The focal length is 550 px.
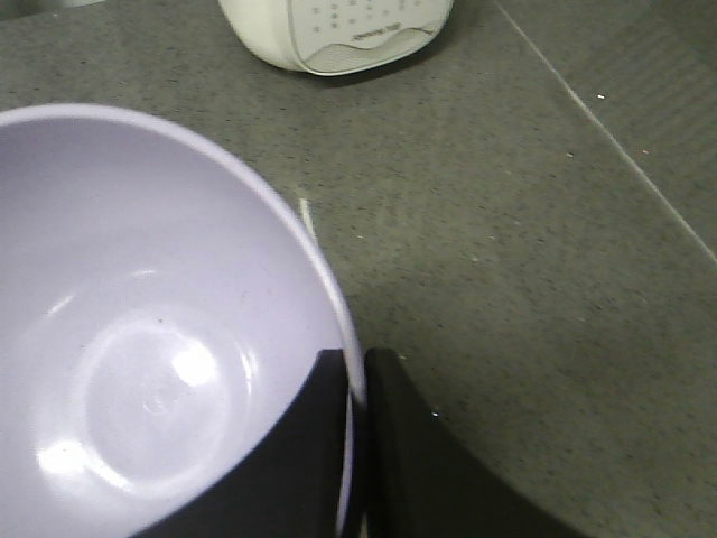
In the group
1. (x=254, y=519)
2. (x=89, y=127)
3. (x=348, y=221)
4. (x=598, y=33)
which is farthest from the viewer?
(x=598, y=33)

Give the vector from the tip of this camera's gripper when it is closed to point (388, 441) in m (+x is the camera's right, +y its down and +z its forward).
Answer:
(0.004, -0.002, -0.039)

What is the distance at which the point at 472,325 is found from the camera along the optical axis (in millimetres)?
396

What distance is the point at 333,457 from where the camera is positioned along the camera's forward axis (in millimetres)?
77

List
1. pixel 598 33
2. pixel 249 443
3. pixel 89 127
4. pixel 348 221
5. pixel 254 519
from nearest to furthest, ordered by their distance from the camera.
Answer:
pixel 254 519 < pixel 89 127 < pixel 249 443 < pixel 348 221 < pixel 598 33

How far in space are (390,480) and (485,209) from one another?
0.401m

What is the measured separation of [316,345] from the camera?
5.81 inches

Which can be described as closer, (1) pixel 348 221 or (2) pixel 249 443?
(2) pixel 249 443

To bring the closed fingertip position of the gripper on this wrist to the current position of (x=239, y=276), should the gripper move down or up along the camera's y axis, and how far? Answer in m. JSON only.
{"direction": "up", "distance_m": 0.023}

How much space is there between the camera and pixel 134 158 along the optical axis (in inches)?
5.75

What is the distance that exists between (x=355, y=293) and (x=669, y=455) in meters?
0.226

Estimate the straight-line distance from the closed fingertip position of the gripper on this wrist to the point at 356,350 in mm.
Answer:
12

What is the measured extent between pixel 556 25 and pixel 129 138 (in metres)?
0.562

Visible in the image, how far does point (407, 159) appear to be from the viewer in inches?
19.12

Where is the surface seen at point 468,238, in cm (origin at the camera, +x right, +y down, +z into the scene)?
(8.7, -1.0, 43.8)

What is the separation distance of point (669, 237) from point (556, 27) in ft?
0.890

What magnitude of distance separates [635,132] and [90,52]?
21.00 inches

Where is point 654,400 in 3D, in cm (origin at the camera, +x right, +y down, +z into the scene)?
(19.3, 9.8, 36.6)

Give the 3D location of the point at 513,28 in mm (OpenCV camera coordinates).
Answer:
(162, -233, 586)

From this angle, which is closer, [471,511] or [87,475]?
[471,511]

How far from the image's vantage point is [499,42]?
0.575 metres

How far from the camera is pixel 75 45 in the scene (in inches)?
22.65

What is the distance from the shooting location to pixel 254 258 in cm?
15.6

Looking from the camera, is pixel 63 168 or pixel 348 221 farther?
pixel 348 221

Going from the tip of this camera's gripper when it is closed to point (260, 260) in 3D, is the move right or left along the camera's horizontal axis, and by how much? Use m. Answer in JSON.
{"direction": "left", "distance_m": 0.027}

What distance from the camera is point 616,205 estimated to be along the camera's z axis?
45.5 centimetres

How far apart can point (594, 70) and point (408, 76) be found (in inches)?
7.17
